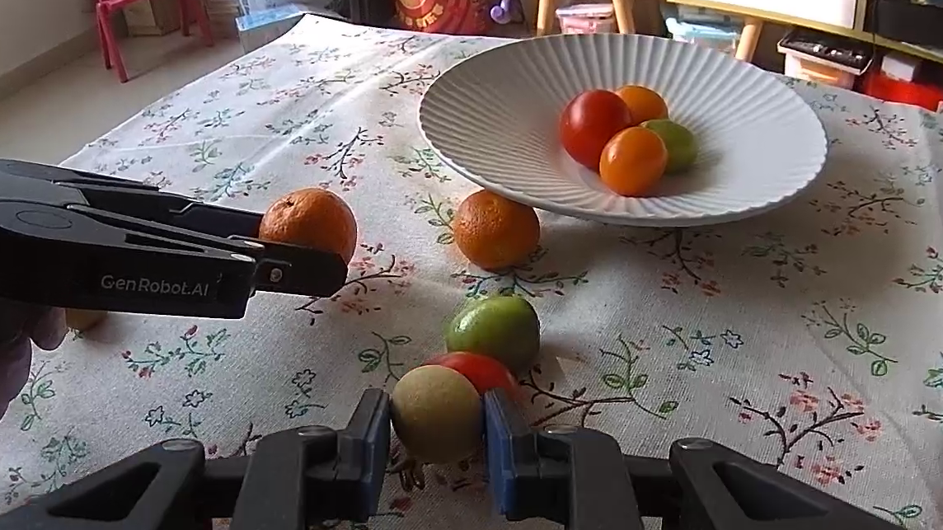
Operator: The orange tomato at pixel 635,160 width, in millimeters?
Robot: I'd say 29 mm.
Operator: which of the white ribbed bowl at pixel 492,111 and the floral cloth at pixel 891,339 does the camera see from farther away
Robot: The white ribbed bowl, it's more distant.
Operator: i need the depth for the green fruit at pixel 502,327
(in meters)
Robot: The green fruit at pixel 502,327 sits about 0.208 m away.
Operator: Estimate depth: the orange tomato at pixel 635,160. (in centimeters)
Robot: Its depth is about 26.7 cm.
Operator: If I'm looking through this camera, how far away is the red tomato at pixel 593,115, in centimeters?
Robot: It's 29.0 cm away.
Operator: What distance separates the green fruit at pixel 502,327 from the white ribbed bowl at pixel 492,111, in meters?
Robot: Roughly 0.157 m.
